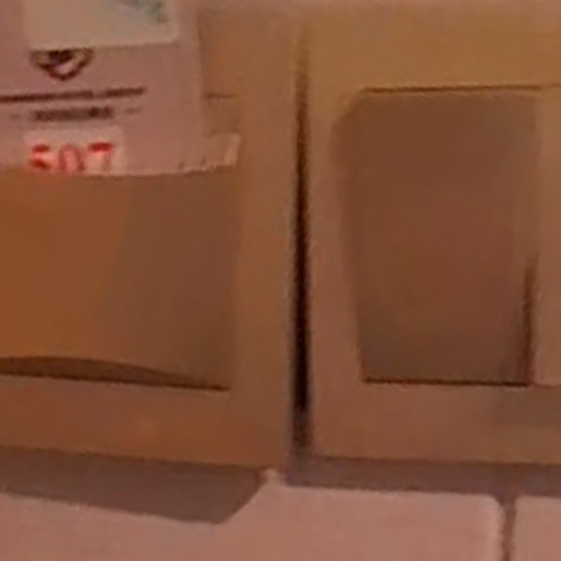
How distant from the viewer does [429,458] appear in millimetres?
235

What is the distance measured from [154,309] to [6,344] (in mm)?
32

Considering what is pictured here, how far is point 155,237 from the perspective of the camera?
23.1cm

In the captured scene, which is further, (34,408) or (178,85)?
(34,408)

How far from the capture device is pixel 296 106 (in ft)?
0.73

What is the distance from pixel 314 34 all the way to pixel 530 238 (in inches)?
2.17

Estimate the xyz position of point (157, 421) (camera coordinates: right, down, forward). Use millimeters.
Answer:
(-25, 29, 241)

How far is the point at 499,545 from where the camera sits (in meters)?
0.24

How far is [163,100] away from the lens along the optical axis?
0.22 metres

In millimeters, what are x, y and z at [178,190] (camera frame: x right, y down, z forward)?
(-20, -17, 228)

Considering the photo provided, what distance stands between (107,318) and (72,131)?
37 mm

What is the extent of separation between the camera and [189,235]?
0.23 m

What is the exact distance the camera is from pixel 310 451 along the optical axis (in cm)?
23.6

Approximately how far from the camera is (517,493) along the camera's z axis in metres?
0.23

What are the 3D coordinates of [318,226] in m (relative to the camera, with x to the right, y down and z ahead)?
(0.007, -0.010, 0.228)

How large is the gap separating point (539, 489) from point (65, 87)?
0.397 feet

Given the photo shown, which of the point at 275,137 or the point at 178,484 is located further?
the point at 178,484

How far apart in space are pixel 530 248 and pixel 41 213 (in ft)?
0.31

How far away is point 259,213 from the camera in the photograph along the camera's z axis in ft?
0.74
